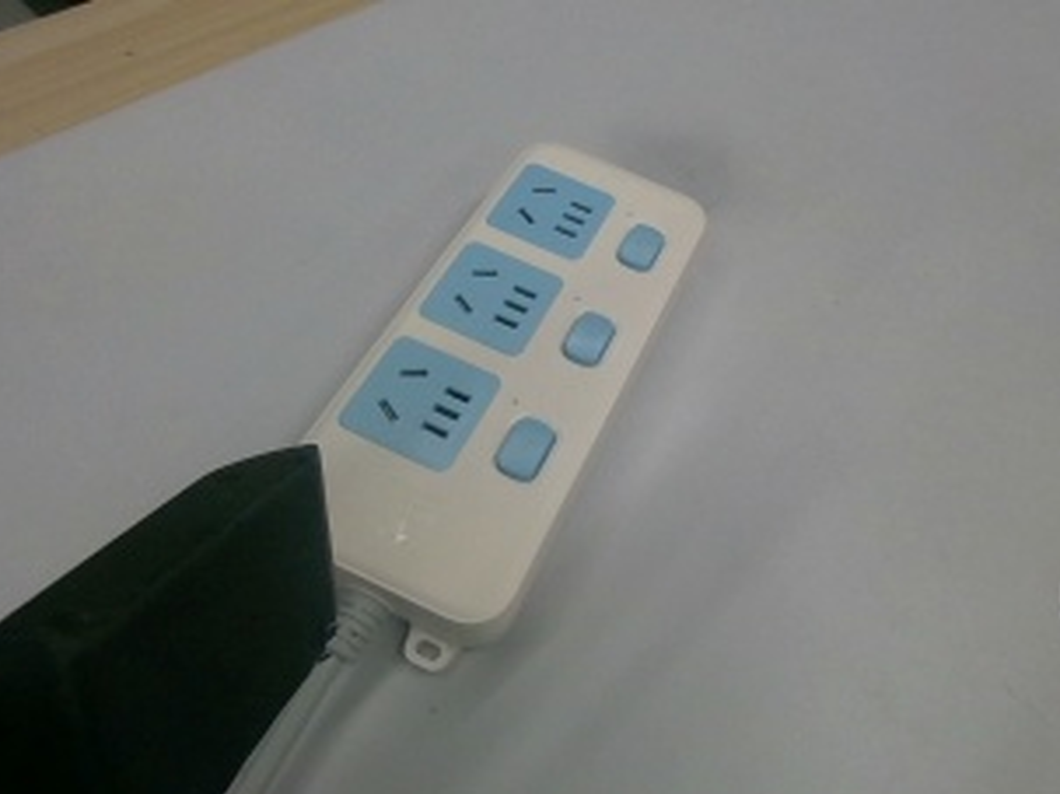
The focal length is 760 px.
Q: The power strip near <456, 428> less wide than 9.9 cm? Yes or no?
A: Yes.
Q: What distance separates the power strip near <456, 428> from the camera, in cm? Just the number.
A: 21
